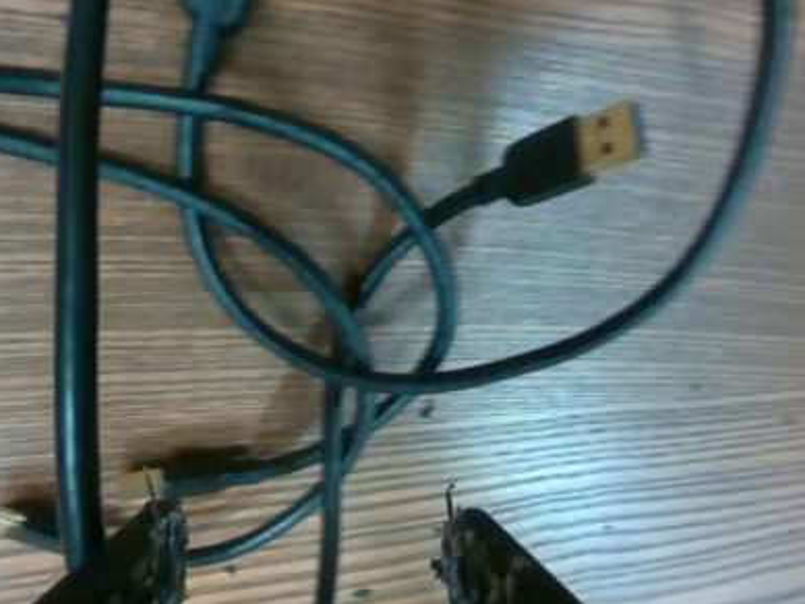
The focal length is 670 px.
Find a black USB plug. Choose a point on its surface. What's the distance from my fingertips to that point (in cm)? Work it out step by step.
Where the fingertips would meet: at (319, 538), depth ≈ 9.5 cm
Black USB plug: at (557, 162), depth ≈ 14.7 cm
Ahead = object depth − fingertip depth = 14.7 − 9.5 = 5.2 cm
Right of the fingertips ≈ 5.2 cm
Down from the fingertips ≈ -6.4 cm
Total distance = √(ahead² + right² + down²) = √(5.2² + 5.2² + (-6.4)²) = 9.7 cm
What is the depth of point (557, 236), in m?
0.20
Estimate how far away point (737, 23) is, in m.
0.19
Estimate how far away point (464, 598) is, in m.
0.09
